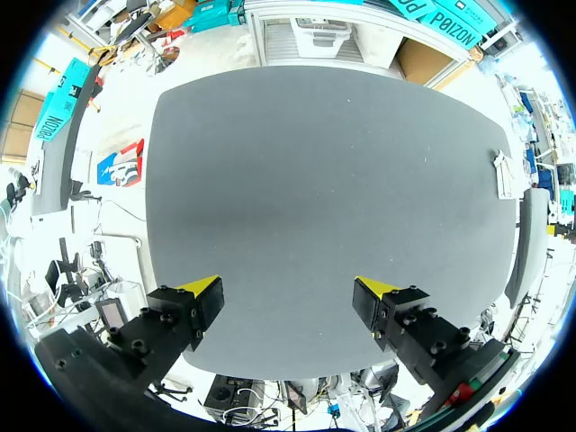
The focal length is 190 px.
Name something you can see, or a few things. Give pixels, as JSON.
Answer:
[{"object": "bag", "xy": [504, 174]}]

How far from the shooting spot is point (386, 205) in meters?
0.318

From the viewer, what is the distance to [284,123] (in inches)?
12.42

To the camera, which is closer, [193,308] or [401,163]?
[193,308]

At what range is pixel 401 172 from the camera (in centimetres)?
31.5

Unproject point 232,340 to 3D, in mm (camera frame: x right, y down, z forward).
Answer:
(-117, 269, 330)

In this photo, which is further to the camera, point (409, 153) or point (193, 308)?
point (409, 153)

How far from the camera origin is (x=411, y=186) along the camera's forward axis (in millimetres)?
316

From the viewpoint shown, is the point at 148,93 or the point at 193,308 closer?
the point at 193,308

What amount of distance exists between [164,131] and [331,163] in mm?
351

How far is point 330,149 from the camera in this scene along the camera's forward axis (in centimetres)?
31.6

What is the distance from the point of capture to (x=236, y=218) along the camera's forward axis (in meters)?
0.321

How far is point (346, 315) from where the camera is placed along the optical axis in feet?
1.068

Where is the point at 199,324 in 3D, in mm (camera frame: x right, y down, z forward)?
(-44, 55, 77)

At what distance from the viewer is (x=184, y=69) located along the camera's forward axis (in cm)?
98.9

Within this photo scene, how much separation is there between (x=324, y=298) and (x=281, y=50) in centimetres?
133.8

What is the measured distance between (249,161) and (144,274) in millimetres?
1322

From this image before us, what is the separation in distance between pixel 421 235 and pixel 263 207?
0.320 meters
